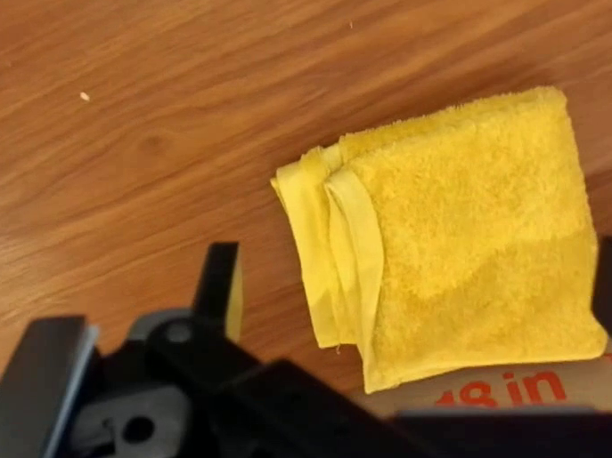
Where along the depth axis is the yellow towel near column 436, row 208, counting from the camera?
39.6 cm
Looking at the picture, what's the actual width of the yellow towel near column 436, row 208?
18.1 cm
